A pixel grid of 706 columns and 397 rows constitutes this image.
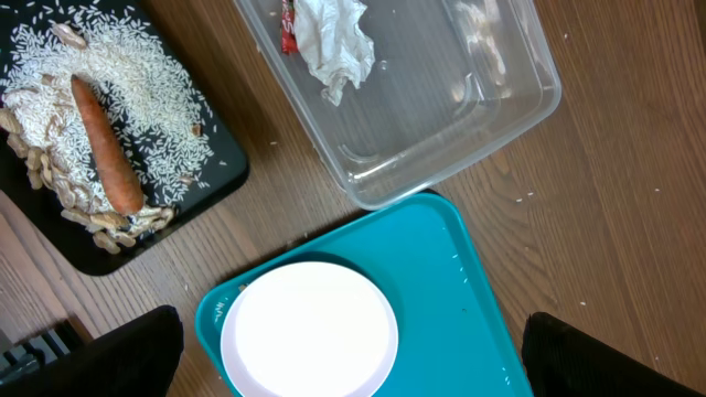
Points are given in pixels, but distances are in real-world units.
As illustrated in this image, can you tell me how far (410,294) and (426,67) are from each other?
244 mm

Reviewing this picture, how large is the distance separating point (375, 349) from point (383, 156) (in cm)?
21.0

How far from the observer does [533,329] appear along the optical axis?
91mm

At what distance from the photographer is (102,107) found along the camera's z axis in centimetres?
31.8

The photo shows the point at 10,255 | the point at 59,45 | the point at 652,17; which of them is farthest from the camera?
the point at 652,17

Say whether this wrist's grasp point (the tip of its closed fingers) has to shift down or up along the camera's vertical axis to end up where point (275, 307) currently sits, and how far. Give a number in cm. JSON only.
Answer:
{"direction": "down", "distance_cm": 7.8}

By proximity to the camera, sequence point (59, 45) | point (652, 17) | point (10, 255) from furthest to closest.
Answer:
1. point (652, 17)
2. point (10, 255)
3. point (59, 45)

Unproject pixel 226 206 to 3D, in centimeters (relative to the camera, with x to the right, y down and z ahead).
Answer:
(-12.8, 0.7, 35.8)

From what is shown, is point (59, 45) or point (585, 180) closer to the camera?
point (59, 45)

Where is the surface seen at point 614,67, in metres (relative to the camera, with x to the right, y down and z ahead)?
(0.284, -0.144, 0.386)

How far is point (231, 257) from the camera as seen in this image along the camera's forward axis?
14.49 inches

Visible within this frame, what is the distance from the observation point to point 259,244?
0.369 metres

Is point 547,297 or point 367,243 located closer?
point 367,243

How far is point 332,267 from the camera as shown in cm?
36.5

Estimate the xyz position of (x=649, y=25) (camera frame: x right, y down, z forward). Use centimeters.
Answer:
(31.7, -18.8, 38.2)

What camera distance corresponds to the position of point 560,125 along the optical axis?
39.1cm

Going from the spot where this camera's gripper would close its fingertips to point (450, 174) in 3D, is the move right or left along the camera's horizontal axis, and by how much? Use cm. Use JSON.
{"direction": "right", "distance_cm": 9.4}

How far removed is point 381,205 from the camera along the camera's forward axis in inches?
13.78

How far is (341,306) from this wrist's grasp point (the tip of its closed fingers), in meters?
0.297

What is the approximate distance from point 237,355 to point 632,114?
50.6 cm

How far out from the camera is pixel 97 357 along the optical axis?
0.066 meters

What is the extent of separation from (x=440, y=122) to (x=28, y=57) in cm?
37.8

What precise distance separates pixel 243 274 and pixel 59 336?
189 millimetres

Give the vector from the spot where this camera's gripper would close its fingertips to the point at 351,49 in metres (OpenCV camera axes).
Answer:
(-0.002, -0.161, 0.205)

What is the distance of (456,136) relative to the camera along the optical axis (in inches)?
14.59

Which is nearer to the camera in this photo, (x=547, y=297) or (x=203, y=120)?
(x=203, y=120)

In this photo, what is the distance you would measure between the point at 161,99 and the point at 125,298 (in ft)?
0.668
